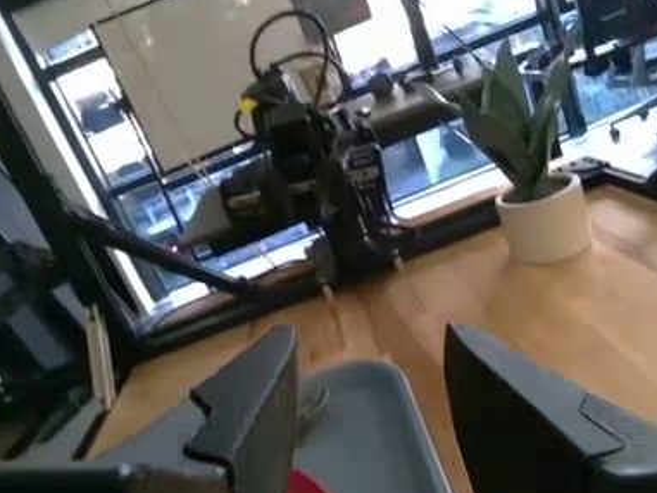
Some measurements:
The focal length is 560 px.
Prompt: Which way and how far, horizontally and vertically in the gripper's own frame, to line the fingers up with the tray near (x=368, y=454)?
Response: right: 2.2 centimetres, down: 25.7 centimetres

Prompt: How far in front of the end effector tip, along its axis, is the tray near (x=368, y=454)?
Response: 26.7 centimetres

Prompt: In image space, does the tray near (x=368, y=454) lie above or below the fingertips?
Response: below

